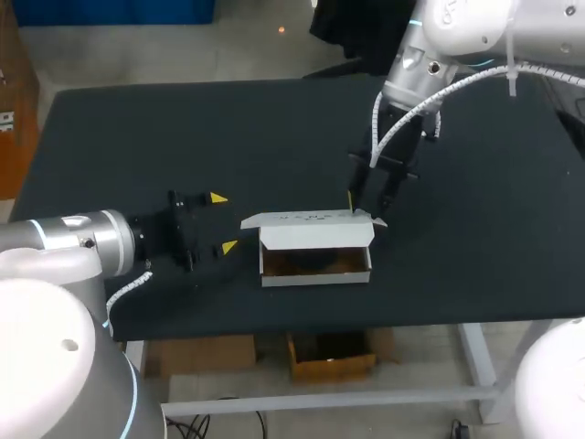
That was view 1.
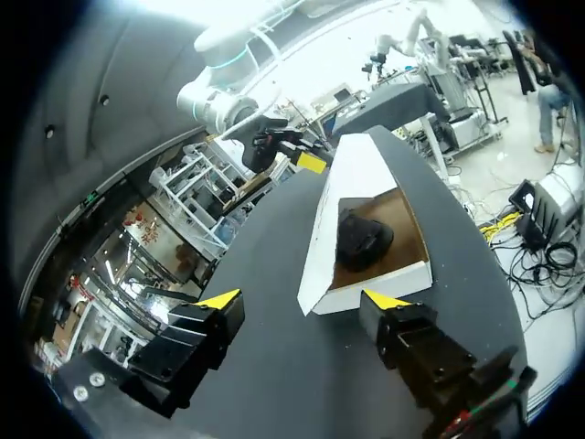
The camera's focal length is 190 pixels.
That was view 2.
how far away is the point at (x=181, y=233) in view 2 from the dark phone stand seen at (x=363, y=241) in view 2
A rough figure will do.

Approximately 3321 mm

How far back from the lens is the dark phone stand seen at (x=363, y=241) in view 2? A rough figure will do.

Approximately 241 mm

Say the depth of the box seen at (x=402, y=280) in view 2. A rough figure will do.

Approximately 155 mm

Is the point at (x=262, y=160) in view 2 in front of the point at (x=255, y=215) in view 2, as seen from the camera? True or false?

True

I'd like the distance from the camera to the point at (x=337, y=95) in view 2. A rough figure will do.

Approximately 3416 mm

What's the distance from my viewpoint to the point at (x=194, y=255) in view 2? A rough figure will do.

Approximately 3020 mm

